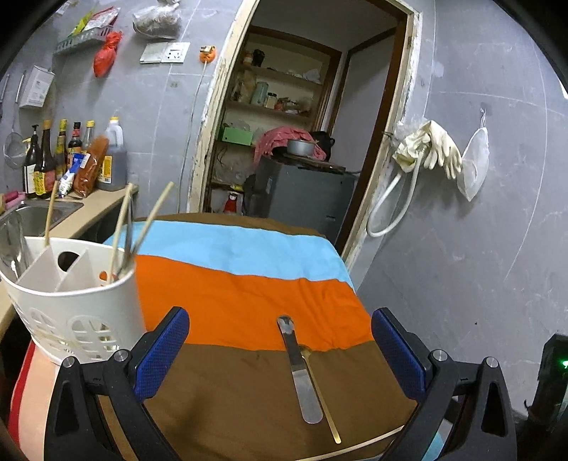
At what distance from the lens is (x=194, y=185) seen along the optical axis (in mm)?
721

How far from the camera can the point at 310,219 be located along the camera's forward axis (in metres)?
1.286

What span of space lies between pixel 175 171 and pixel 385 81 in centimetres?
131.3

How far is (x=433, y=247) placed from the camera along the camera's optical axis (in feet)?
2.191

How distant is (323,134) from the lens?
1.662m

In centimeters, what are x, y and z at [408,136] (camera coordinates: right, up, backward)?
(48.6, 42.3, -65.0)

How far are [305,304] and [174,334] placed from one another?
0.278m

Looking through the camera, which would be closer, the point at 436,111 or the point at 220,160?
the point at 436,111

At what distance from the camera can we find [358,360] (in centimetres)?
25.9

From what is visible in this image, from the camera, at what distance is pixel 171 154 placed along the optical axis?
0.638 m

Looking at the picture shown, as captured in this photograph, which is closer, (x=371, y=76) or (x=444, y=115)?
(x=444, y=115)

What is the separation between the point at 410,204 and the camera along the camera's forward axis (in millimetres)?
794

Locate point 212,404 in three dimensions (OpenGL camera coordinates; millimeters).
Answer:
(-66, -153, -166)

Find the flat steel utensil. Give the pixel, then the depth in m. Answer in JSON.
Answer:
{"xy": [300, 372], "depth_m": 0.225}

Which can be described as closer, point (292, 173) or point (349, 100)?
point (292, 173)

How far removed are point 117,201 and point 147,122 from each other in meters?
0.296

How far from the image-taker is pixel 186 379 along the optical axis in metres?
0.183

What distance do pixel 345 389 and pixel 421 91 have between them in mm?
1107
